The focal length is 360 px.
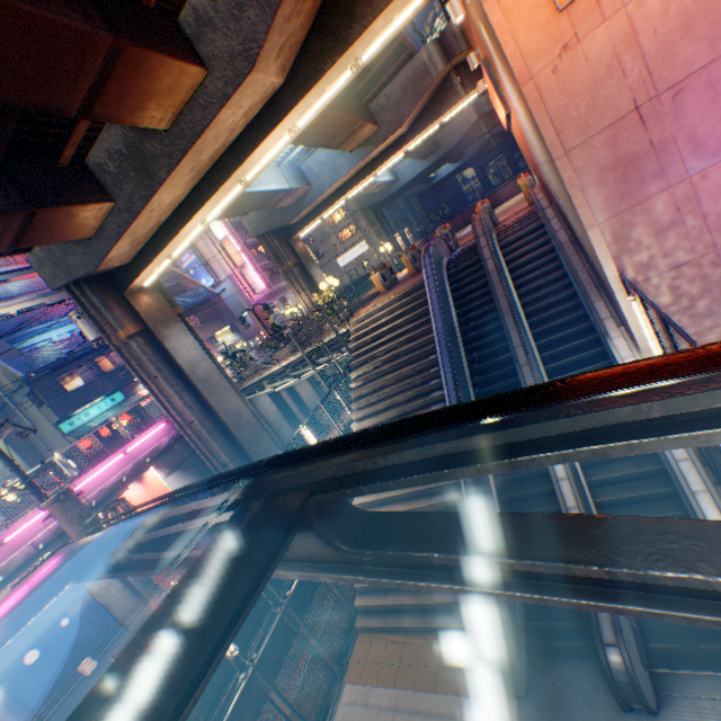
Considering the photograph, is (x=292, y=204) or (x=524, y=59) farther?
(x=292, y=204)

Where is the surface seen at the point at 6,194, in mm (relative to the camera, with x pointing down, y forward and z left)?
(-4292, 9312, 9152)

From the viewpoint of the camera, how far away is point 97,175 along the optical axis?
449 inches

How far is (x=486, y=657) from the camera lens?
634 centimetres

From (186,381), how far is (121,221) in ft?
23.6

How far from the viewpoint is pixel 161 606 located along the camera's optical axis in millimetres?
1597

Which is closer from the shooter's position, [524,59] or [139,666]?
[139,666]

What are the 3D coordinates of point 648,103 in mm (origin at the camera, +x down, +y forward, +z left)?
(-4460, 6246, -4987)

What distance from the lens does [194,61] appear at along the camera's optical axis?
861 cm

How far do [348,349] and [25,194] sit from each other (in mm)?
10804

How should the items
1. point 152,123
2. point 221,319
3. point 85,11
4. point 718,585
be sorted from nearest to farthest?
point 718,585 → point 85,11 → point 152,123 → point 221,319

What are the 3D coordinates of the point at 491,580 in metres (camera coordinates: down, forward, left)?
(1.11, 1.82, -0.66)

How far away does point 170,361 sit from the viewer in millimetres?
16281

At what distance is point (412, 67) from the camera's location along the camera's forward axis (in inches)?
739

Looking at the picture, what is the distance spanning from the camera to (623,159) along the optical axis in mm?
6676

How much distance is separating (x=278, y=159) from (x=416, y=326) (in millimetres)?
14371

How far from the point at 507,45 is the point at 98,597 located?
19.3 metres

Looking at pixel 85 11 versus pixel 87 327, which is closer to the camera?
pixel 85 11

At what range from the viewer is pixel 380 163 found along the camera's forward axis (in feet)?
74.3

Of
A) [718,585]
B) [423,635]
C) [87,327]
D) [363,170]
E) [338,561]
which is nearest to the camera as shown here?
[718,585]

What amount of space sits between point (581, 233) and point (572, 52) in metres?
3.36

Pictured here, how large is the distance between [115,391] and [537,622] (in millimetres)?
28872

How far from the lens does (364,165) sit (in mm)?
22609
